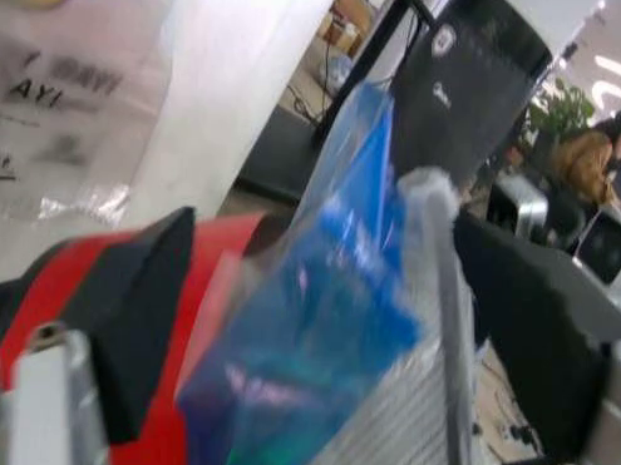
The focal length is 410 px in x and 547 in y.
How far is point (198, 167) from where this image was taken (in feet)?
2.106

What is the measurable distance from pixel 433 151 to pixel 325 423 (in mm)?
657

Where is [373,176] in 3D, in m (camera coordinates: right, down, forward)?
(0.026, -0.017, 0.166)

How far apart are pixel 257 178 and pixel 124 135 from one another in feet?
2.232

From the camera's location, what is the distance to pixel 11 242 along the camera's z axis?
42.6 cm

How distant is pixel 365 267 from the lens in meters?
0.153

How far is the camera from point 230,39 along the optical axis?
520 mm

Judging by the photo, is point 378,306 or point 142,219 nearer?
point 378,306

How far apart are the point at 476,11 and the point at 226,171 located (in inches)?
18.85

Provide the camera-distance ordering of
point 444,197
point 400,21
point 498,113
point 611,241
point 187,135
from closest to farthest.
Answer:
point 444,197, point 611,241, point 187,135, point 498,113, point 400,21

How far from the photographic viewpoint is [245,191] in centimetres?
107.0

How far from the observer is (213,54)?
20.11 inches

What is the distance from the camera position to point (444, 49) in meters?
0.736

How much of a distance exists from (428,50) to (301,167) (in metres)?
0.608

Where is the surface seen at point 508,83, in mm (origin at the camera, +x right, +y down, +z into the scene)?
(345, -195, 724)

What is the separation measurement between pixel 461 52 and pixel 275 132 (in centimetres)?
70.9

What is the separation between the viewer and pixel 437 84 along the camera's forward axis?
0.740 m

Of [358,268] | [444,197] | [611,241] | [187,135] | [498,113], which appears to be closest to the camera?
[358,268]

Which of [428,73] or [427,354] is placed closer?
[427,354]

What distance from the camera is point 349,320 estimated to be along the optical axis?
0.513 ft

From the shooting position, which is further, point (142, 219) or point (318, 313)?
point (142, 219)

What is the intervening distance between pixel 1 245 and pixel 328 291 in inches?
16.77

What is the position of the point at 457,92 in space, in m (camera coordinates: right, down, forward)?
(0.258, -0.185, 0.727)
